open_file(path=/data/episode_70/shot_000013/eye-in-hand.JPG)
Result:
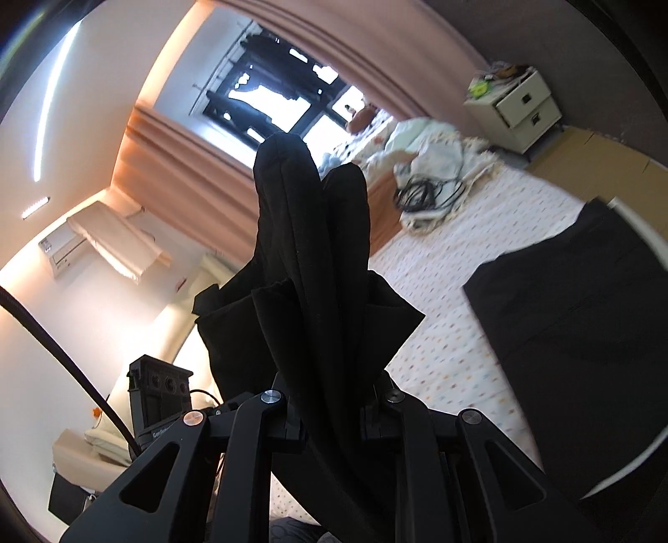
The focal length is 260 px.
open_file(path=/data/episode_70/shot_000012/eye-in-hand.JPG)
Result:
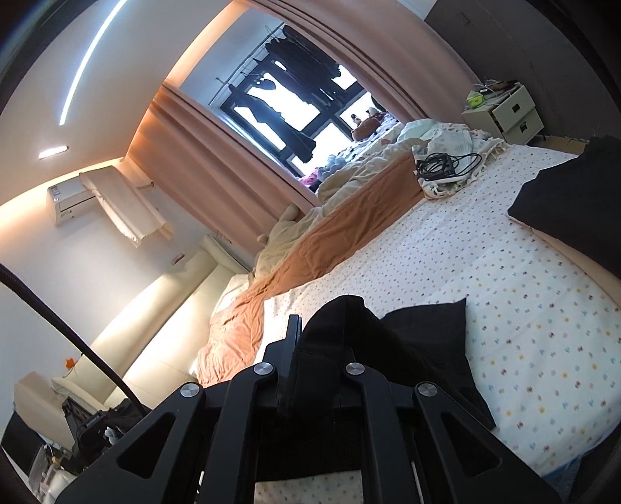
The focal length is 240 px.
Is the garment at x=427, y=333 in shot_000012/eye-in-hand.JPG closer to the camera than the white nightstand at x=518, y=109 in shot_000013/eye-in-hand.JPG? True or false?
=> True
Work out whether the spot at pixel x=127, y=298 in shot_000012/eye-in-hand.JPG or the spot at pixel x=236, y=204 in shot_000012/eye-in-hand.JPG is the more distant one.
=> The spot at pixel x=236, y=204 in shot_000012/eye-in-hand.JPG
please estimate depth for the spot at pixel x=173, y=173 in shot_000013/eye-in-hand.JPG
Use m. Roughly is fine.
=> Approx. 1.78 m
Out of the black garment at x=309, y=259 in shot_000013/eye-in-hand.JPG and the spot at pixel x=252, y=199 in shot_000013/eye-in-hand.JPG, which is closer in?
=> The black garment at x=309, y=259 in shot_000013/eye-in-hand.JPG
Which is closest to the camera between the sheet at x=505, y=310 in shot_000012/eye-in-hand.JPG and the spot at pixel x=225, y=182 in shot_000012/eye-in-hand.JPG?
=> The sheet at x=505, y=310 in shot_000012/eye-in-hand.JPG
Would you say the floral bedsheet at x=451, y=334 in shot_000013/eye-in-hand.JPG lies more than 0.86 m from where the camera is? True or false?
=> False
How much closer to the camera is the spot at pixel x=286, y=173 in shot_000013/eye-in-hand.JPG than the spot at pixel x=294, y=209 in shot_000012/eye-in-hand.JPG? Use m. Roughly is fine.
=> 1.81 m
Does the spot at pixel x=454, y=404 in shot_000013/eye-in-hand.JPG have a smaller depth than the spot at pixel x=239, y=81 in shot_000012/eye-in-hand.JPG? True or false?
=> True
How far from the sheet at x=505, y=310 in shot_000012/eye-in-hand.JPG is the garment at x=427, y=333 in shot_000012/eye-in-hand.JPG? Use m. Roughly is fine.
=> Approx. 0.15 m
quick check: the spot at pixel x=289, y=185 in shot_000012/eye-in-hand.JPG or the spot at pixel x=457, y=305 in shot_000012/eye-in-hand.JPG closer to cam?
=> The spot at pixel x=457, y=305 in shot_000012/eye-in-hand.JPG
